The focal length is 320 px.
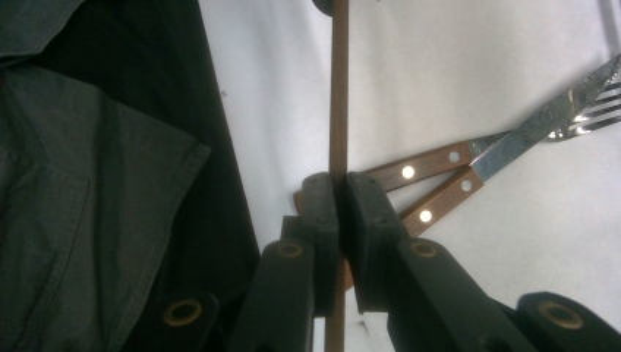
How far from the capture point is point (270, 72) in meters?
0.173

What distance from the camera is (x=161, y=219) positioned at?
22.0cm

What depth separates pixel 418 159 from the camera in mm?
169

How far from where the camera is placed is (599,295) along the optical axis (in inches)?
7.33

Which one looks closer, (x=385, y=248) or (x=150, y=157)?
(x=385, y=248)

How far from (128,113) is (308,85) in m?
0.139

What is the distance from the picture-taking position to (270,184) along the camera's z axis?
173 mm

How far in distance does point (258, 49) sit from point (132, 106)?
11.5 centimetres

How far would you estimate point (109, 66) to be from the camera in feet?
0.725

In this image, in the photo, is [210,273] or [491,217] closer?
[491,217]

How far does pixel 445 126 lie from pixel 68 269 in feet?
0.821

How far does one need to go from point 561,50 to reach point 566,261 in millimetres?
123

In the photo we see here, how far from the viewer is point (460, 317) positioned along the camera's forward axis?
49 millimetres

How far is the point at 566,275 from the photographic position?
18.5 cm

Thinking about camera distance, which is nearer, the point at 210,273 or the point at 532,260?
the point at 532,260

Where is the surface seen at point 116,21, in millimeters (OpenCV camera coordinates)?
(-135, -107, 219)

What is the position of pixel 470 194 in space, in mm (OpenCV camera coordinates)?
(86, 10, 170)
